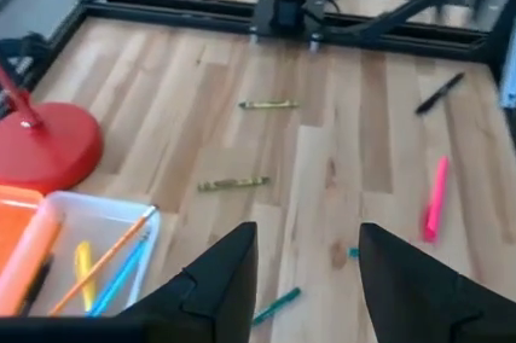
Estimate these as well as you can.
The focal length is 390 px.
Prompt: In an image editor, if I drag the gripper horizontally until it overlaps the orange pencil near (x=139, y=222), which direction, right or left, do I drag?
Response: Left.

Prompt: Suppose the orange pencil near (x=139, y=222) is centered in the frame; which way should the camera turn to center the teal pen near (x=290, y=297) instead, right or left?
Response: Right.

